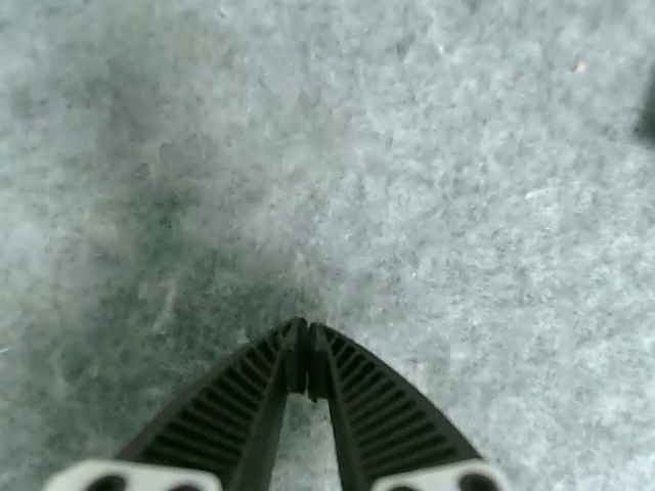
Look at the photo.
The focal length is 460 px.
Measured in 3D, the distance from pixel (399, 50) to pixel (403, 381) is 10.2 cm.
The segment joining pixel (7, 187) and pixel (627, 30) has a length of 20.0 cm.
The distance between the lens and pixel (7, 187) is 14.5 cm.
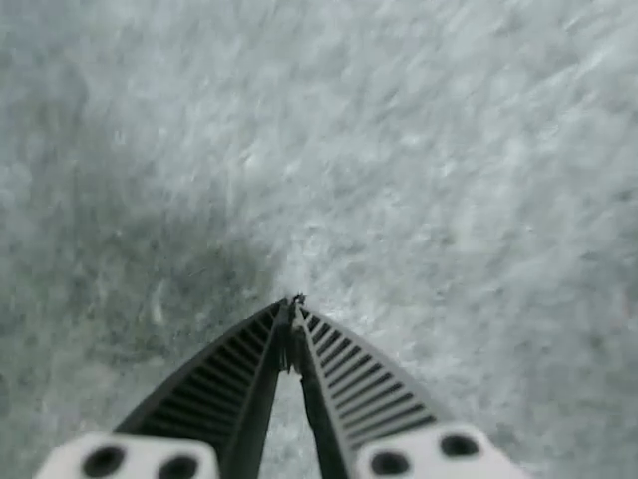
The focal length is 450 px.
Measured in 3D, the distance from pixel (234, 49) to pixel (206, 74) is 1.4 cm.
The segment joining pixel (92, 131) and pixel (27, 274) has a length of 5.5 cm.
The distance between the lens and pixel (206, 74) is 16.4 cm.
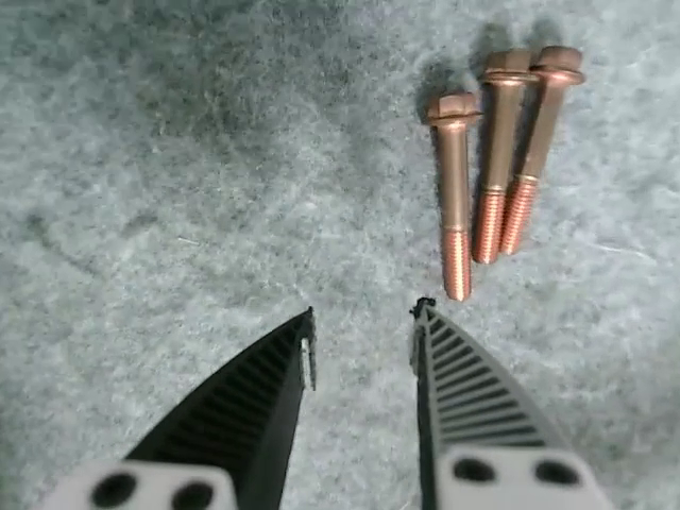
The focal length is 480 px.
Measured in 3D, the distance from pixel (397, 219) to pixel (538, 231) is 6.2 cm.
The segment joining pixel (409, 443) and pixel (32, 326) has a length of 14.3 cm.
The distance between the lens and pixel (409, 443) is 19.5 cm.
